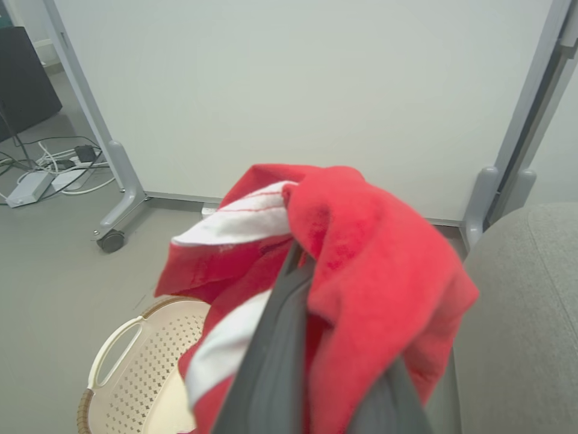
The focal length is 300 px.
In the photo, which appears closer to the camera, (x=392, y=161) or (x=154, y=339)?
(x=154, y=339)

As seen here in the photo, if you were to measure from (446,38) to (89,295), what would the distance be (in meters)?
0.938

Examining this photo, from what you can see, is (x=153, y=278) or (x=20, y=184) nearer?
(x=153, y=278)

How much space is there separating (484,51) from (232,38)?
0.473 metres

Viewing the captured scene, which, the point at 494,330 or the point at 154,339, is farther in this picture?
the point at 154,339

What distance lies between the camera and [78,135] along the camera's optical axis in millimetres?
1536

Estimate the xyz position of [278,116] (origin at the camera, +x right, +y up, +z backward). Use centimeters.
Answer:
(-2.3, 22.5, -66.1)

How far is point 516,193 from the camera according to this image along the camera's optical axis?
1.993ft

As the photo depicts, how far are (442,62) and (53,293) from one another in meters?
1.005

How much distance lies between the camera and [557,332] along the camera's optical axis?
22.7 centimetres

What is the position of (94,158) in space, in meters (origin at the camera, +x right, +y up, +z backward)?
(-0.781, 0.236, -1.267)

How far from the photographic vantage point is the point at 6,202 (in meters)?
1.083

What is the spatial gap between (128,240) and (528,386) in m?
0.934

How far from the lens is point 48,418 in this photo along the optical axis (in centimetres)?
53.7

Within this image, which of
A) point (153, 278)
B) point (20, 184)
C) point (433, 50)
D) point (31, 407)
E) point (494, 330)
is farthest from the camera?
point (20, 184)

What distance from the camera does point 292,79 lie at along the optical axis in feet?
1.976

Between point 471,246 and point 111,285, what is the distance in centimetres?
87.6

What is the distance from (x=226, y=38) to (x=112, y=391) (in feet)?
2.079

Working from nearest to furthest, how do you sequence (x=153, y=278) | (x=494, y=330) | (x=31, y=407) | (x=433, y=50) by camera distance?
(x=494, y=330)
(x=433, y=50)
(x=31, y=407)
(x=153, y=278)

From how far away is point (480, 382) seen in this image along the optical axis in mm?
309

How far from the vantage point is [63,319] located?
2.291 feet

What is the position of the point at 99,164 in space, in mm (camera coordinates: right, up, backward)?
(-747, 210, -1242)

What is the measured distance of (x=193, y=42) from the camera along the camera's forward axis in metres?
0.612
